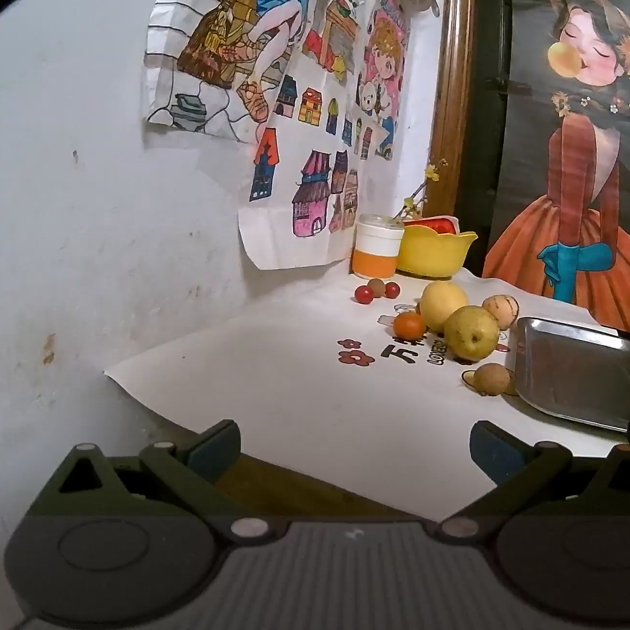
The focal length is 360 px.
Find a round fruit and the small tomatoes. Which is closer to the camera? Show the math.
Round fruit: at (410, 326), depth ≈ 35.9 cm
Small tomatoes: at (365, 293), depth ≈ 46.5 cm
Comparison: 35.9 < 46.5
Answer: round fruit
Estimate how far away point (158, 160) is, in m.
0.214
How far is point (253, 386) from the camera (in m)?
0.236
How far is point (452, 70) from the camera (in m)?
0.676
